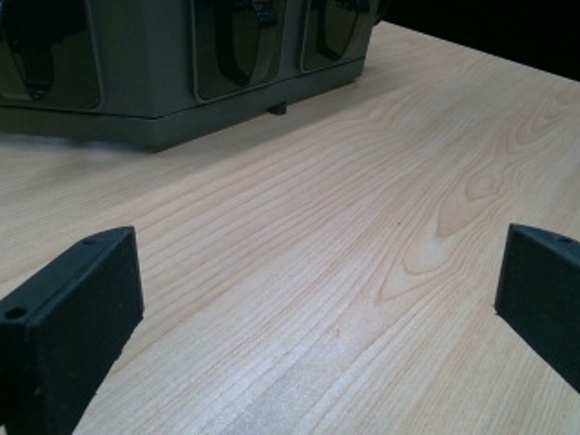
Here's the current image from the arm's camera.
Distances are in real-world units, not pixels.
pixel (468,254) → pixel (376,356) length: 10.0 centimetres
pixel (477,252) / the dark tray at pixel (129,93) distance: 23.5 centimetres
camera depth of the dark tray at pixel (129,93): 24.3 centimetres
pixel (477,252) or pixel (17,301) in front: pixel (17,301)
